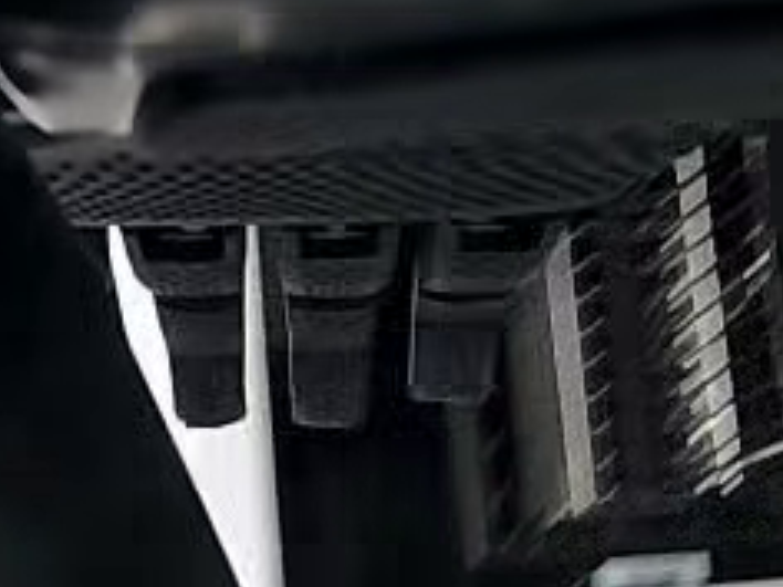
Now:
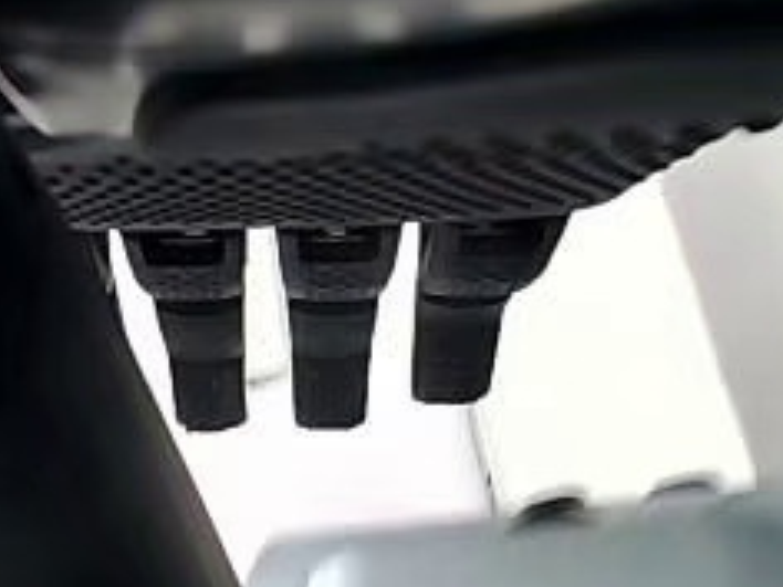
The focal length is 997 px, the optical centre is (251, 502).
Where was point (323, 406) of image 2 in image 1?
on the gripper
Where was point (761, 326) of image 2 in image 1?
hidden
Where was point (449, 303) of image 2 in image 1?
on the gripper
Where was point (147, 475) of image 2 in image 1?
on the gripper
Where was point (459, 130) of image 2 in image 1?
on the gripper
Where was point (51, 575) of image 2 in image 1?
on the gripper
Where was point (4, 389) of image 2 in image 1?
on the gripper
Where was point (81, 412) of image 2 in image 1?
on the gripper
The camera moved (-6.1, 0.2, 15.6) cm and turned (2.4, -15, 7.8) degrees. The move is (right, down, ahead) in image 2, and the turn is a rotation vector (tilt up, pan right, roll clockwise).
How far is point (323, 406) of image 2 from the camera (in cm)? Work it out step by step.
Same point in image 1: it moves with the camera, so can't triangulate
Estimated depth ≈ 18.0 cm
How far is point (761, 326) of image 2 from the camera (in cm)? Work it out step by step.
Same point in image 1: hidden, so can't triangulate
Estimated depth ≈ 29.3 cm
